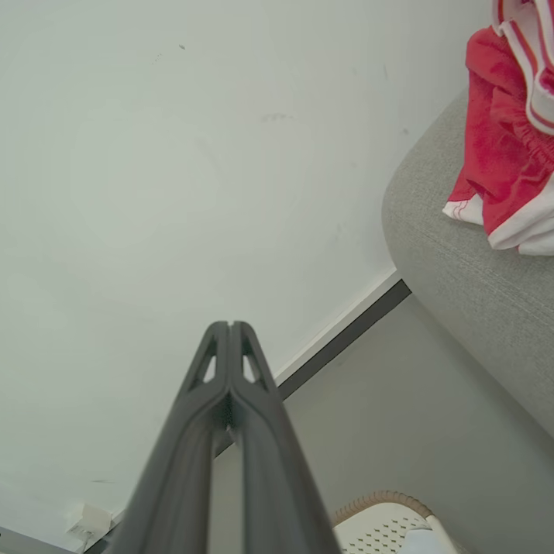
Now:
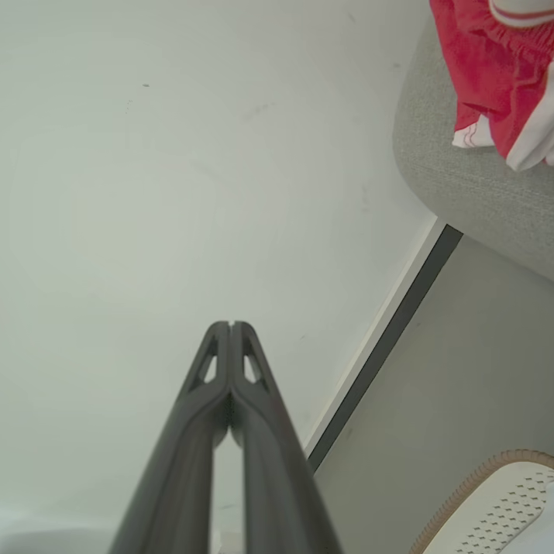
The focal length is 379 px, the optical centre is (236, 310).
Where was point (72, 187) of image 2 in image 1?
[67, 110]
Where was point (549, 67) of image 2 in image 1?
[553, 173]
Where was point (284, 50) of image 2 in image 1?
[318, 74]
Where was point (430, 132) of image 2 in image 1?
[424, 195]
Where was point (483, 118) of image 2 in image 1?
[476, 197]
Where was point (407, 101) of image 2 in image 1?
[412, 163]
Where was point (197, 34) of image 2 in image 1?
[248, 22]
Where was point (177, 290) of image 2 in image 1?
[134, 254]
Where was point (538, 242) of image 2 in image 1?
[481, 315]
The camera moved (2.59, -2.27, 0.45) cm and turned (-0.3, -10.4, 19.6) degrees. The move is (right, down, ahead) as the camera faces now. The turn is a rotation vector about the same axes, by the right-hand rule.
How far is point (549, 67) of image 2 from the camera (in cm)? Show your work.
Same point in image 1: (553, 173)
Lens distortion: too large to triangulate
Depth by eye ≈ 14.4 cm
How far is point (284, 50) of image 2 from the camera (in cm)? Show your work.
Same point in image 1: (318, 74)
Lens distortion: small
Without the rotation = (318, 74) rotated by (0.3, 10.4, -19.6) degrees = (302, 36)
Parallax in x = 302 − 284 = 18 px
Pixels from centre = 302 − 236 = 66 px
Depth = (focal length × move right − pixels from centre × move ahead) / parallax = (379 × 2.59 − 66 × 0.45) / 18 = (981.61 − 29.7) / 18 = 951.91 / 18 = 52.9 cm
